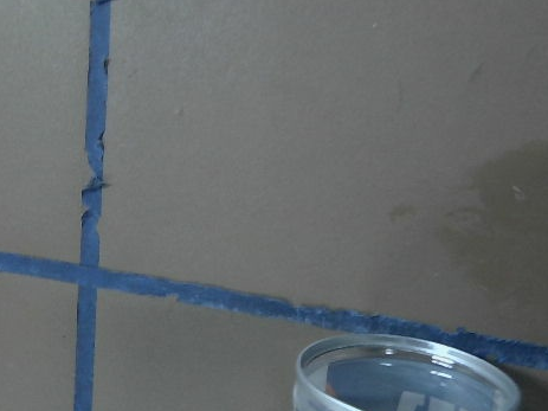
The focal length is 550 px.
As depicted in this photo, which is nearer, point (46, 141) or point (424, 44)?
point (424, 44)

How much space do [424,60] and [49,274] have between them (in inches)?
7.93

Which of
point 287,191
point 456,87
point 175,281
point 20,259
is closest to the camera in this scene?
point 456,87

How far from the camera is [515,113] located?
0.673 ft

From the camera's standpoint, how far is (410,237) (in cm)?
22.2

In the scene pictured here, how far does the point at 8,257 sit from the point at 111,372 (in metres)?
0.077

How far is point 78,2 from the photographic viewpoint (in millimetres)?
258

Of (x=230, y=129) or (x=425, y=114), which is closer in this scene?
(x=425, y=114)

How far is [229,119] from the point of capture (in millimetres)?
241

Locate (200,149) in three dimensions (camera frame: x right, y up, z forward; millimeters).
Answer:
(-32, 24, 247)

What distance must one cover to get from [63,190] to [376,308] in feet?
0.516

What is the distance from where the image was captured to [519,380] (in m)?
0.213

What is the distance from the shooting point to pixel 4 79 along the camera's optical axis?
0.274 m

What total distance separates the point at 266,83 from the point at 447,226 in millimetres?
96

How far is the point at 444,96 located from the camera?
213mm

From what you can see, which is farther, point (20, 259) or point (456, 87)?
point (20, 259)

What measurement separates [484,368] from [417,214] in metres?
0.065

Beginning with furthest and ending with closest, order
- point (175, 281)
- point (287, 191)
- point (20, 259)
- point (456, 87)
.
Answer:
point (20, 259) → point (175, 281) → point (287, 191) → point (456, 87)

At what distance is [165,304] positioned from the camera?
10.22 inches

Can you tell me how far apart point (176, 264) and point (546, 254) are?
0.158m

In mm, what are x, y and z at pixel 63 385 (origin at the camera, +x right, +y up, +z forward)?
(-105, -90, 282)

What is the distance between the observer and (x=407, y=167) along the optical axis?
0.220m

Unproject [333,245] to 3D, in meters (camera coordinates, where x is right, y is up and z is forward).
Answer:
(0.025, -0.017, 0.232)
